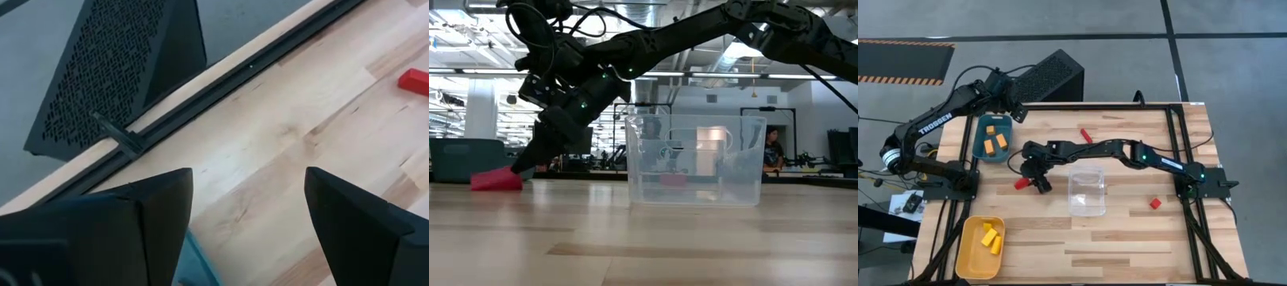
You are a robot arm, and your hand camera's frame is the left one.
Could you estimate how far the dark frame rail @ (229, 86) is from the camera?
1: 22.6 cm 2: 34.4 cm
2
